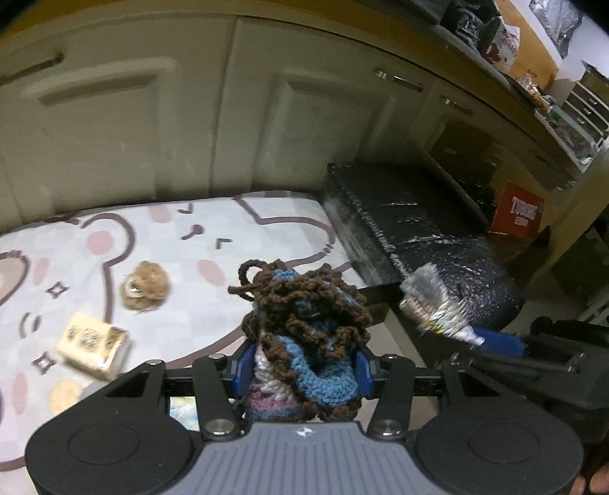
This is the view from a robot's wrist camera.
How far away from the viewer does point (344, 343) sit? 11.8 centimetres
How far away from the viewer does the crochet pouch at pixel (305, 343) sit? 11.8 centimetres
How far away from the viewer does the yellow packet at pixel (91, 345) sit? 22.1 centimetres
How far away from the viewer does point (480, 141) sit? 52.5 centimetres
How far away from the viewer does point (361, 132) sit? 44.2 centimetres
How far away from the viewer does the fuzzy brown toy at pixel (145, 286) sit? 27.6 centimetres
Which of point (207, 277) or point (507, 199) is the shorter distance from the camera? point (207, 277)
please estimate depth for the bear-print mat at pixel (190, 244) 36.9 centimetres
